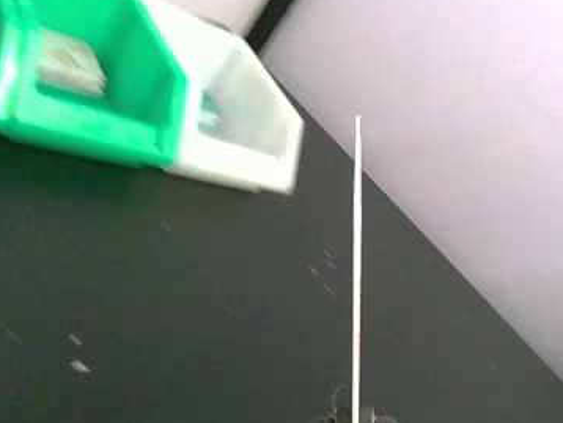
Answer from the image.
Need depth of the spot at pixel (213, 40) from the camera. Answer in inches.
Around 24.6 in
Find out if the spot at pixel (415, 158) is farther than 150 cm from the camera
No
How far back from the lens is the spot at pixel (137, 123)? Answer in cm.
Around 46.8 cm
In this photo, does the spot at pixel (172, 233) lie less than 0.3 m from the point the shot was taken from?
No
